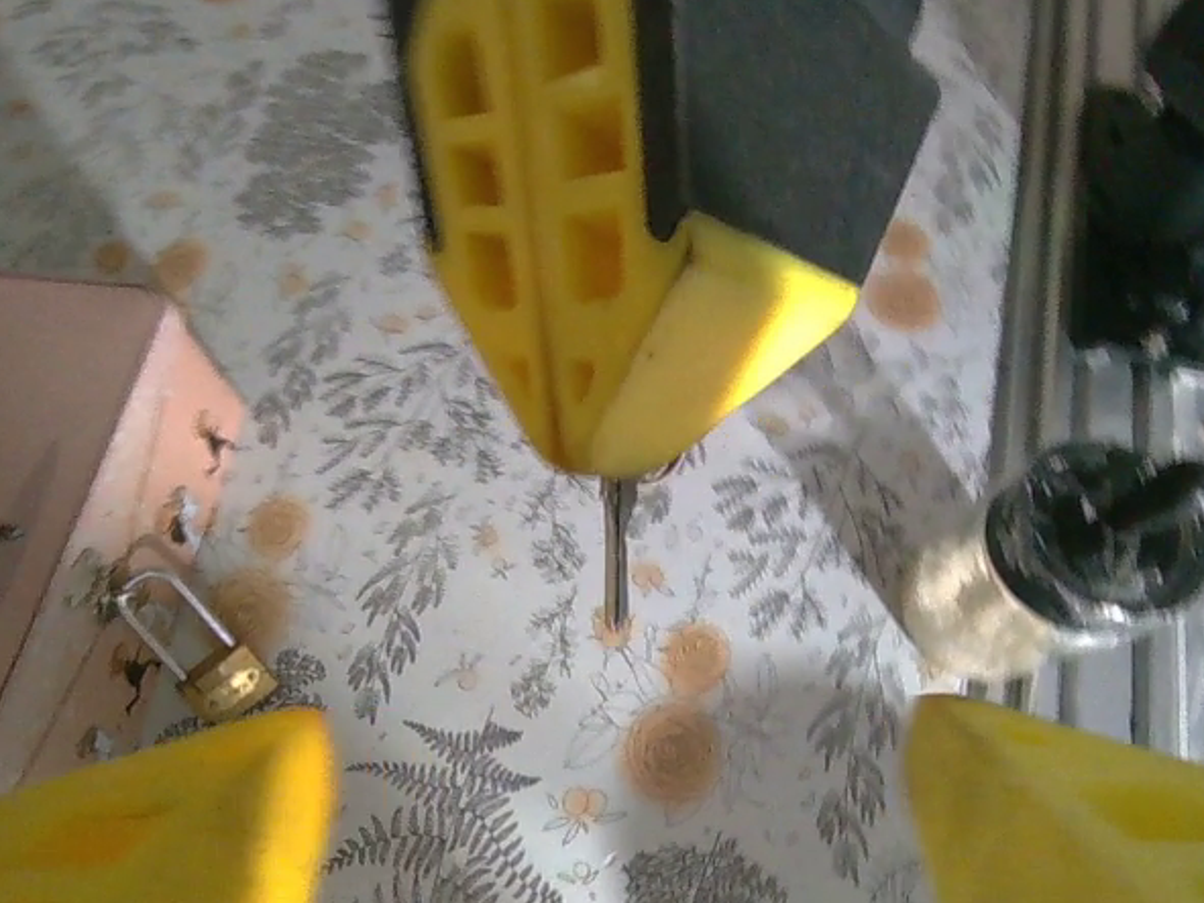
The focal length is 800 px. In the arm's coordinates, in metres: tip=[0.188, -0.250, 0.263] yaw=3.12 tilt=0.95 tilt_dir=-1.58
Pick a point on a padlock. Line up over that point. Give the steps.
Padlock: pixel (225, 683)
Where the gripper would land: (623, 841)
Gap right in the image: about -0.159 m
Gap up in the image: about 0.057 m
Image right, in the arm's axes = (cos(yaw), sin(yaw)) = (cos(3.12), sin(3.12)) = (-1.000, 0.022)
Image up, in the arm's axes = (-sin(yaw), cos(yaw)) = (-0.022, -1.000)
Move = gap right * image right + gap up * image up = -0.159 * (-1.000, 0.022) + 0.057 * (-0.022, -1.000) = (0.158, -0.060) m
Goal = tip + move = (0.188, -0.250) + (0.158, -0.060) = (0.346, -0.310) m
Length of the move = sqrt(0.158^2 + (-0.060)^2) = 0.169 m
Lined up already (within 0.02 m)? 0.169 >= 0.02, so no
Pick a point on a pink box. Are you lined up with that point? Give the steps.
Pink box: pixel (86, 404)
Where the gripper would land: (623, 841)
Gap right in the image: about -0.200 m
Gap up in the image: about 0.145 m
Image right, in the arm's axes = (cos(yaw), sin(yaw)) = (cos(3.12), sin(3.12)) = (-1.000, 0.022)
Image up, in the arm's axes = (-sin(yaw), cos(yaw)) = (-0.022, -1.000)
Move = gap right * image right + gap up * image up = -0.200 * (-1.000, 0.022) + 0.145 * (-0.022, -1.000) = (0.197, -0.149) m
Goal = tip + move = (0.188, -0.250) + (0.197, -0.149) = (0.385, -0.399) m
Length of the move = sqrt(0.197^2 + (-0.149)^2) = 0.247 m
Lined up (within 0.02 m)? 0.247 >= 0.02, so no
